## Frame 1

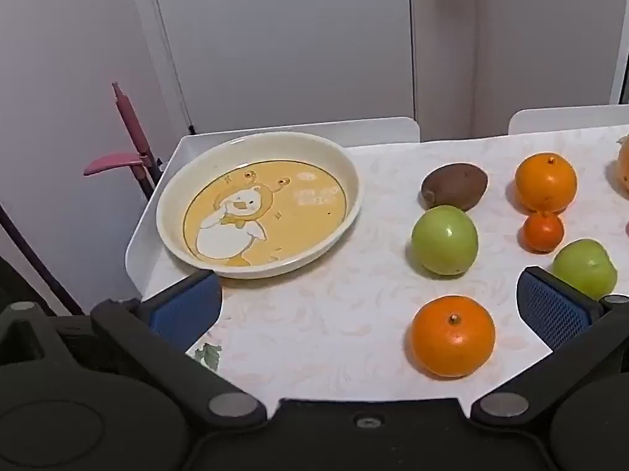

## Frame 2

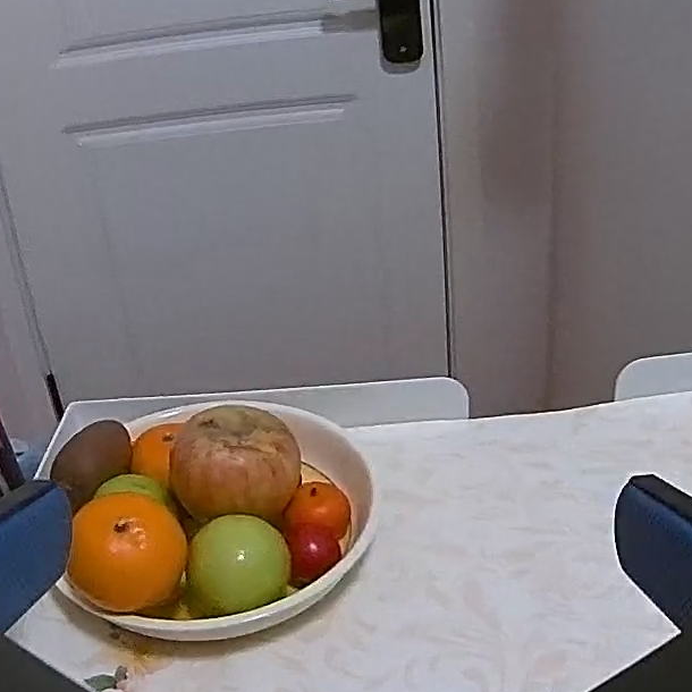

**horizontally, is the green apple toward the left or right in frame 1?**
right

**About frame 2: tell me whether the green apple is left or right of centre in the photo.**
left

